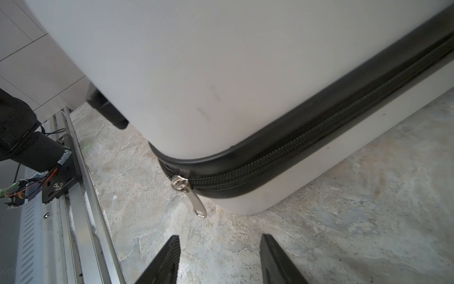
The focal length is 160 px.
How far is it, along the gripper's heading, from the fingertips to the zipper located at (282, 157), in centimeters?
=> 1.8 cm
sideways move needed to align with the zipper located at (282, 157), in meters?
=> 0.035 m to the right
